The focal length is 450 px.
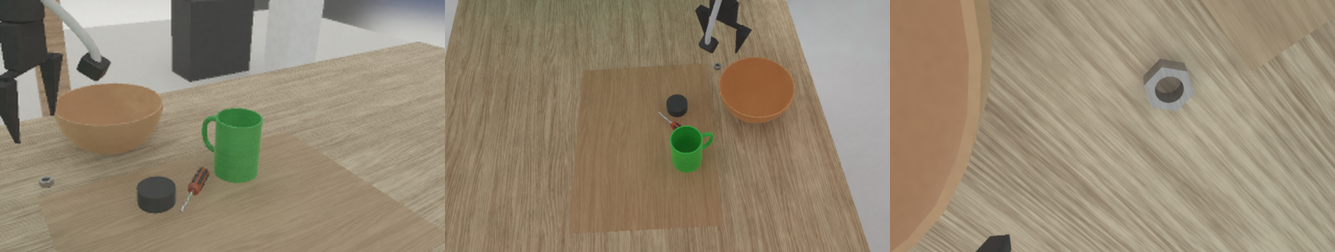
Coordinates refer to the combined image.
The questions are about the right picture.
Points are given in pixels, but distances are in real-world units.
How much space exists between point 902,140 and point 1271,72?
0.521 feet

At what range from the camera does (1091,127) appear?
0.705ft

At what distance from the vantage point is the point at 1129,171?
227mm

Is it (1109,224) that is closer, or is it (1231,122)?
(1231,122)

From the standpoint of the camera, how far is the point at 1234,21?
188 mm

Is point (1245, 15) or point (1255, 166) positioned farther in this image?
point (1255, 166)

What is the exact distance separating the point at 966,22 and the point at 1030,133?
117 millimetres

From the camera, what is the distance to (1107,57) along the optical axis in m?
0.20

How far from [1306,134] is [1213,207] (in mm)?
60

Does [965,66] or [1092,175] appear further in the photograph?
[1092,175]

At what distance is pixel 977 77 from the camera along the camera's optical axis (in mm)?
110

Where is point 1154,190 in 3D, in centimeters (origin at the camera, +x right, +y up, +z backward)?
(2.2, -3.3, -23.3)

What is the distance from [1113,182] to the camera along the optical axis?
231 mm

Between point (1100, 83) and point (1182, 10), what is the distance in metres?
0.05

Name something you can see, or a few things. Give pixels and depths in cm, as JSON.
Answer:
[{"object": "nut", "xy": [1173, 96], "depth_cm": 20.0}]

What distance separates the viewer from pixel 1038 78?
20.3 centimetres

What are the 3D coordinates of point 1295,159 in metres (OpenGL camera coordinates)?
(0.091, -0.017, -0.223)

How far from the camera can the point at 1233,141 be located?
0.715 feet
